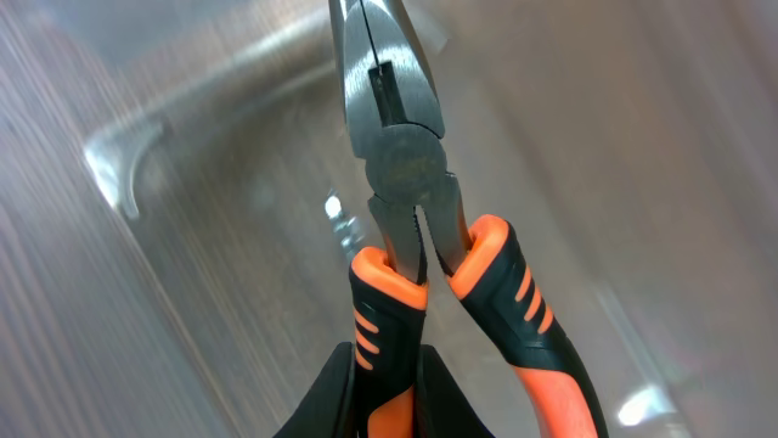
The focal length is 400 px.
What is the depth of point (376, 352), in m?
0.074
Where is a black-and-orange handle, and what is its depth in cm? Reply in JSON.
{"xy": [390, 299], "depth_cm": 7.3}
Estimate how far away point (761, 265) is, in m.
0.188
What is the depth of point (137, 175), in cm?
15.9
